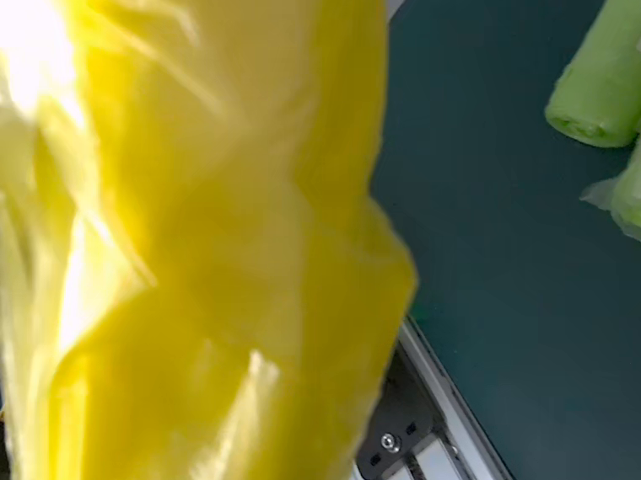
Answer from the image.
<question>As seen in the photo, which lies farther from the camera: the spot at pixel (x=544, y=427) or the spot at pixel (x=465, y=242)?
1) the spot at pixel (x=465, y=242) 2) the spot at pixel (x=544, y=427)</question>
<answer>1) the spot at pixel (x=465, y=242)</answer>
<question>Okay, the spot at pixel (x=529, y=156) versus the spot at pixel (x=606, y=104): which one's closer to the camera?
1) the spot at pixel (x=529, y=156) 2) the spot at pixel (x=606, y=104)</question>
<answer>2) the spot at pixel (x=606, y=104)</answer>
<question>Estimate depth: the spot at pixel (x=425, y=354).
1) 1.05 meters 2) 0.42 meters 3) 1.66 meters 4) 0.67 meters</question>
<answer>2) 0.42 meters</answer>
